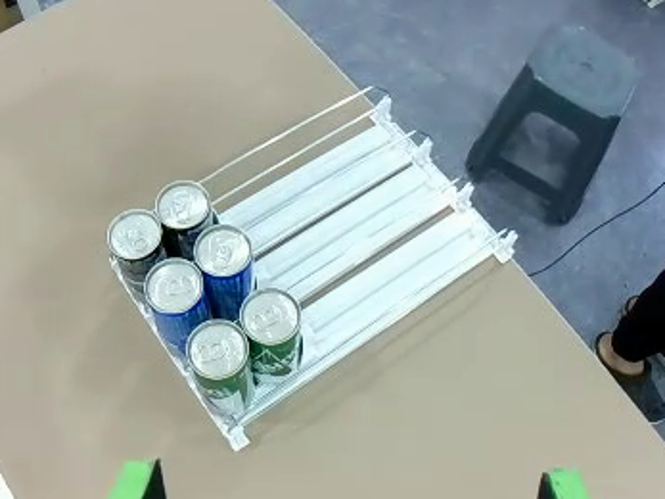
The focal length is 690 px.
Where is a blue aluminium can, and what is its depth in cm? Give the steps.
Position in the image: (221, 248)
Opposite edges: (203, 279), (252, 264)
Span in pixels = √((252 − 203)² + (279 − 264)²) = 51 px
Real span ≈ 4.5 cm
Depth = focal length × real span ÷ span in pixels = 690 × 4.5 ÷ 51 = 60.9 cm
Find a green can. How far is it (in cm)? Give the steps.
Position in the image: (269, 311)
Opposite edges: (247, 337), (300, 333)
Span in pixels = √((300 − 247)² + (337 − 333)²) = 53 px
Real span ≈ 4.5 cm
Depth = focal length × real span ÷ span in pixels = 690 × 4.5 ÷ 53 = 58.6 cm
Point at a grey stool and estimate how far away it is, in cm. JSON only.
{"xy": [575, 81], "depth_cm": 151.2}
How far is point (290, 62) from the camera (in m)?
0.866
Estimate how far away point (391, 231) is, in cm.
77.1
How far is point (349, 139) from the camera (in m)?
0.822
